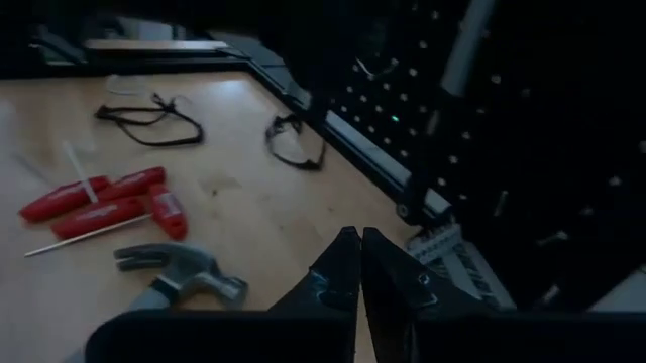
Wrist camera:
<question>What move, in meters along the camera axes (x forward, y right, z up), would bring the gripper's fingertips exactly to the red handle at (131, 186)?</question>
<answer>0.231, -0.212, 0.016</answer>
